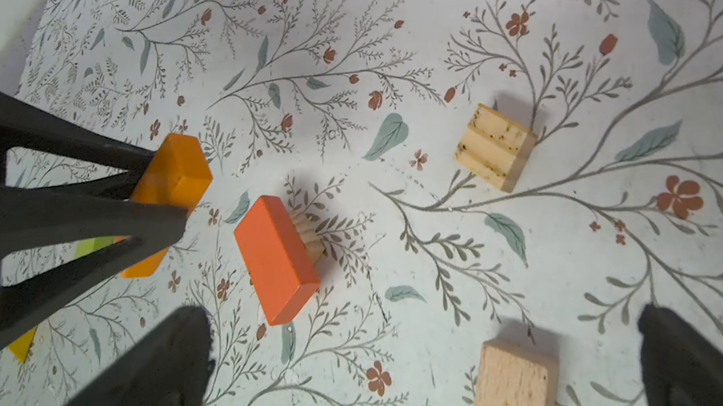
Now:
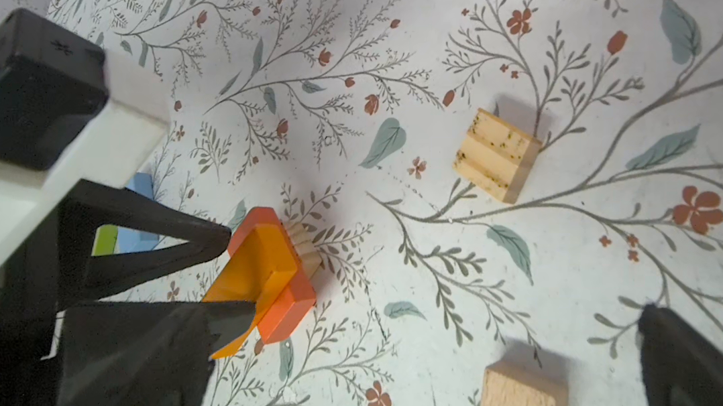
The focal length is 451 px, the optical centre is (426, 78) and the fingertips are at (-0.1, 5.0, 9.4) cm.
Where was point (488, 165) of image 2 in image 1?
[487, 156]
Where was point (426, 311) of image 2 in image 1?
[425, 294]
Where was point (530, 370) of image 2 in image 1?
[524, 346]
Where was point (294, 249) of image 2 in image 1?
[298, 237]
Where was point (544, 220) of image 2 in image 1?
[539, 208]
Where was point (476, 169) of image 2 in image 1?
[475, 160]
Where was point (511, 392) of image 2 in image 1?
[506, 365]
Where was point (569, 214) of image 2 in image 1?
[562, 201]
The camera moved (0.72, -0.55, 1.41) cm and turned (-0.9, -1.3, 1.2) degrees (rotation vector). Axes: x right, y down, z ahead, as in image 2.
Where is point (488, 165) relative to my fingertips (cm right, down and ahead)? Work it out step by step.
In image 1: (487, 156)
Lens distortion: small
Corrected for the turn = (487, 156) rotated by (0.9, 1.3, -1.2) degrees = (499, 148)
Disparity in y = 148 − 165 = -17 px
Pixels from centre = 148 − 78 = 70 px
Depth = (focal length × move down − pixels from centre × move ahead) / disparity = (451 × (-0.55) − 70 × 1.41) / (-17) = (-248.05 − 98.7) / (-17) = -346.75 / (-17) = 20.4 cm
Right of the camera ≈ 2.8 cm
Down from the camera ≈ 3.7 cm
From the fingertips = (right, down, depth) − fingertips = (2.8, 3.7, 20.4) − (-0.1, 5.0, 9.4) = (2.9, -1.3, 11.0) cm
Between the fingers? no
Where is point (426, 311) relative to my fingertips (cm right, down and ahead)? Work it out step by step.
In image 1: (425, 294)
Lens distortion: small
Corrected for the turn = (425, 294) rotated by (0.9, 1.3, -1.2) degrees = (440, 285)
Disparity in y = 285 − 311 = -26 px
Pixels from centre = 285 − 78 = 207 px
Depth = (focal length × move down − pixels from centre × move ahead) / disparity = (451 × (-0.55) − 207 × 1.41) / (-26) = (-248.05 − 291.87) / (-26) = -539.92 / (-26) = 20.8 cm
Right of the camera ≈ 0.0 cm
Down from the camera ≈ 10.1 cm
From the fingertips = (right, down, depth) − fingertips = (0.0, 10.1, 20.8) − (-0.1, 5.0, 9.4) = (0.1, 5.1, 11.4) cm
Between the fingers? no
